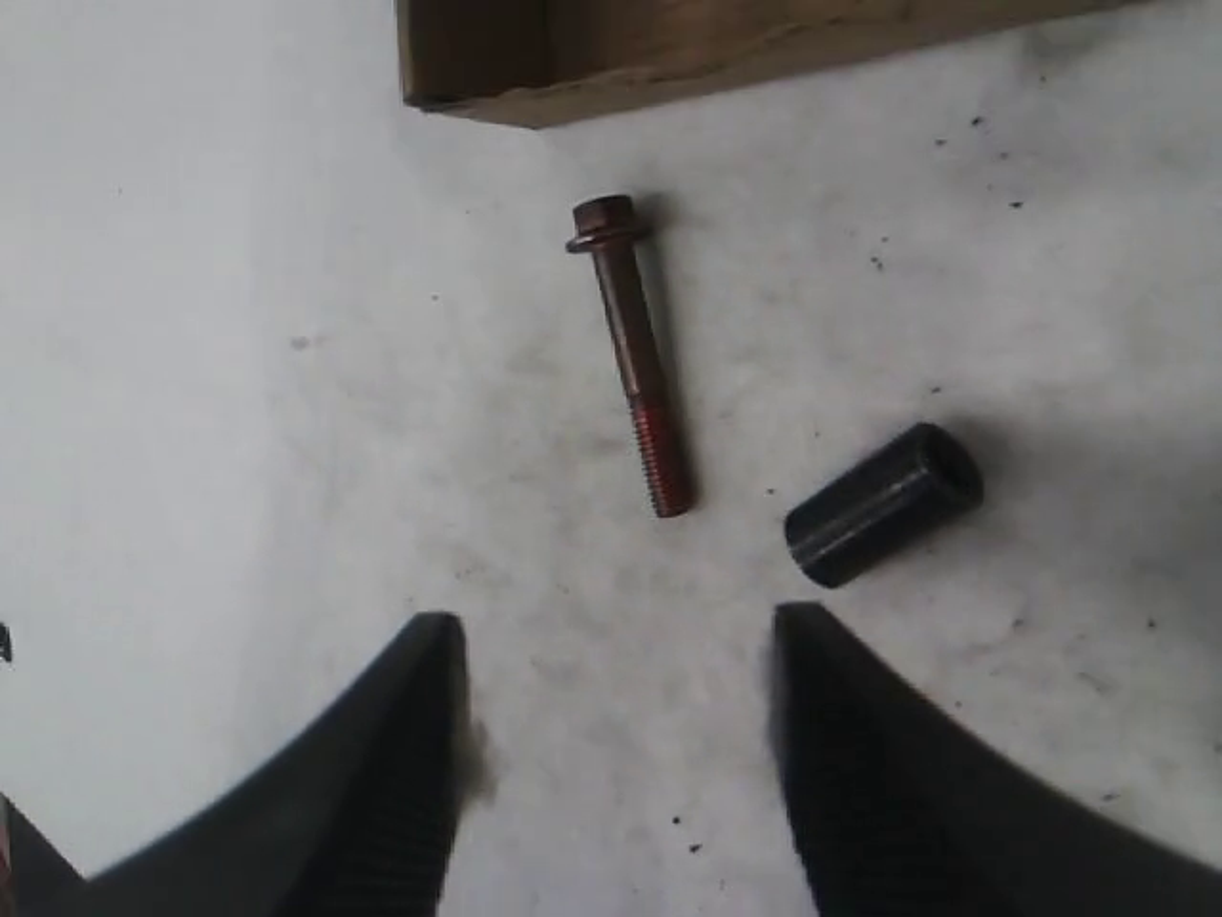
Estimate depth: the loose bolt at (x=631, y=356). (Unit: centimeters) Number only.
21.2

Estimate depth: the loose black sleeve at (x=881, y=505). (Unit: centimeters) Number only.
16.7

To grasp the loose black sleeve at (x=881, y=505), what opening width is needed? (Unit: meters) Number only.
0.017

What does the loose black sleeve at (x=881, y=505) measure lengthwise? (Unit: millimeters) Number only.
37

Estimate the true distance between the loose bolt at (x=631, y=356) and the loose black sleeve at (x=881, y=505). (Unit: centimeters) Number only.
6.9

